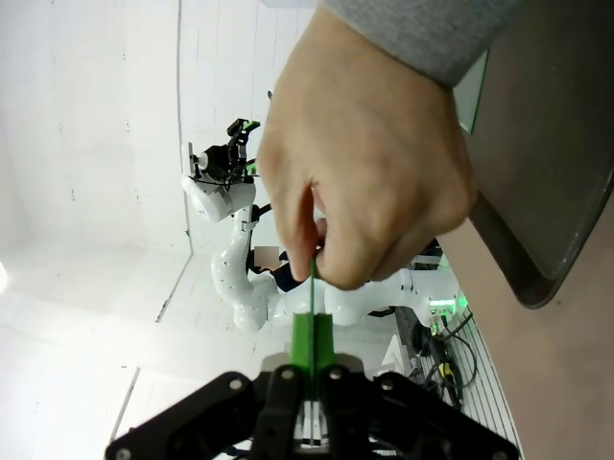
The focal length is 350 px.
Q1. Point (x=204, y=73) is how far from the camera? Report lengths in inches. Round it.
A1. 106

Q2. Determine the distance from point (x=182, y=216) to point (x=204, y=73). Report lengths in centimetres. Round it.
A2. 152

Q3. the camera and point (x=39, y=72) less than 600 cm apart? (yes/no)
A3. Yes

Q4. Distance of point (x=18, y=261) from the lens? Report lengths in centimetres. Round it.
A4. 321

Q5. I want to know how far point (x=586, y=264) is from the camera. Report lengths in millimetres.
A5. 315

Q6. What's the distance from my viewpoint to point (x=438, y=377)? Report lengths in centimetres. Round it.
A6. 93

